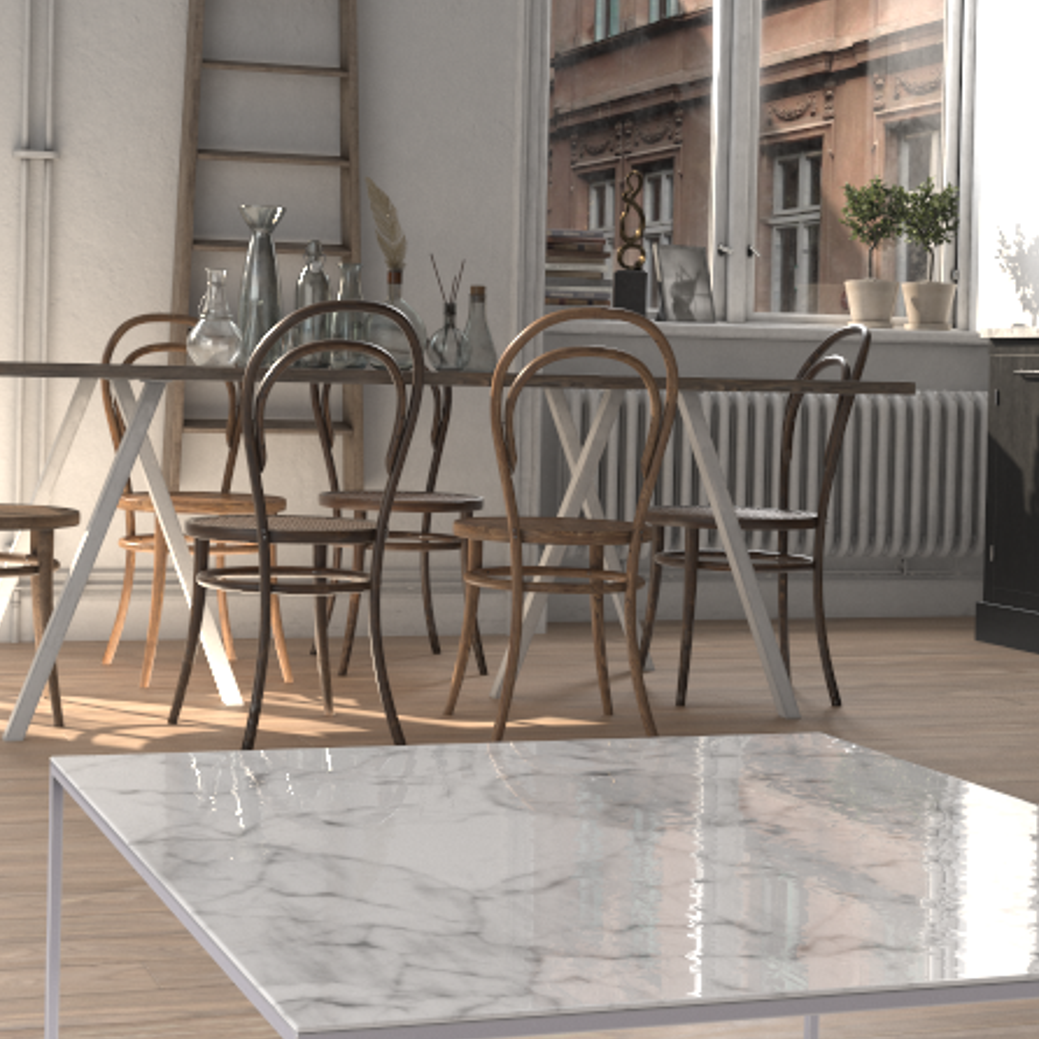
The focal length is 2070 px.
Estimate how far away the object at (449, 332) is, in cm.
495.1
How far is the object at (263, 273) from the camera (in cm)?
494.4
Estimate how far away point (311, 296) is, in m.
4.822
